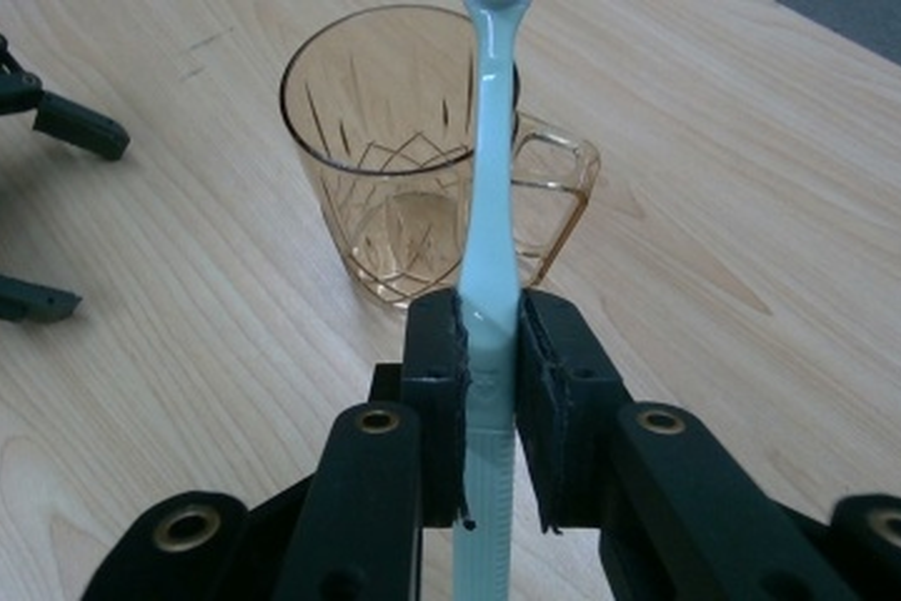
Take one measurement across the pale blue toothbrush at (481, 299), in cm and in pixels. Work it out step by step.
True size ~ 1.1 cm
Edges: (456, 299), (516, 301)
Size in the image = sqrt((516 - 456)**2 + (301 - 299)**2) = 60 px
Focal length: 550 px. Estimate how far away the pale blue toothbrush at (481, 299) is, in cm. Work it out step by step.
Depth = focal length * true size / size in the image = 550 * 1.1 / 60 = 10.1 cm
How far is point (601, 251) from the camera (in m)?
0.259
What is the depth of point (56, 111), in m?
0.266
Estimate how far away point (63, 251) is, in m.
0.269
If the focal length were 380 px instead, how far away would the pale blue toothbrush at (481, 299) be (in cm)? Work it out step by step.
Depth = focal length * true size / size in the image = 380 * 1.1 / 60 = 7.0 cm
